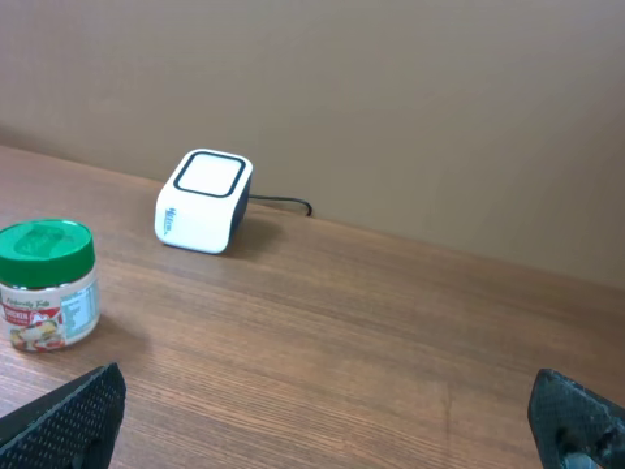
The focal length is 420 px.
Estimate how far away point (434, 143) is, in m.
0.57
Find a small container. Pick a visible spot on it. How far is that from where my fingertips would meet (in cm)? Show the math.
Where the fingertips would meet: pixel (325, 388), depth ≈ 9.5 cm
Small container: pixel (42, 255), depth ≈ 29.5 cm
Ahead = object depth − fingertip depth = 29.5 − 9.5 = 20.0 cm
Right of the fingertips ≈ -20.0 cm
Down from the fingertips ≈ -1.9 cm
Straight-line distance = √(ahead² + right² + down²) = √(20.0² + (-20.0)² + (-1.9)²) = 28.3 cm
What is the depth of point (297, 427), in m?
0.30
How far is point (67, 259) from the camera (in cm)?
30.2
